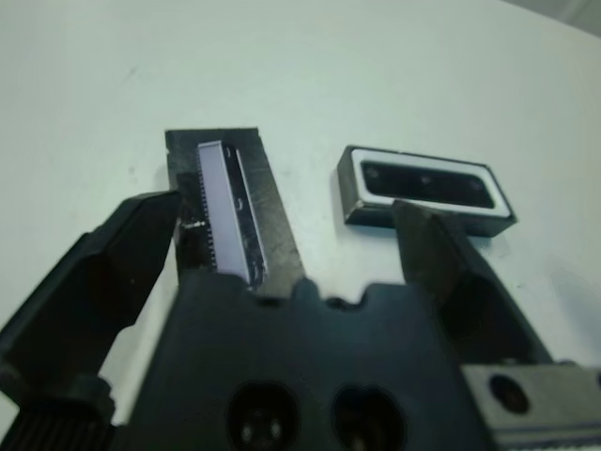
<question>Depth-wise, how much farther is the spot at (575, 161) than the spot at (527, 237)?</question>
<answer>around 7 cm</answer>
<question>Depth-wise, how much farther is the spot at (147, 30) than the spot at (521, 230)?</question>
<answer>around 4 cm</answer>
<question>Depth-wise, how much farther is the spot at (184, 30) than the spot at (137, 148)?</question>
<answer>around 8 cm</answer>
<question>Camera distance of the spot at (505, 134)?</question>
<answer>around 27 cm</answer>
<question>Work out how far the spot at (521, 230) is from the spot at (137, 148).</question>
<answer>around 27 cm</answer>
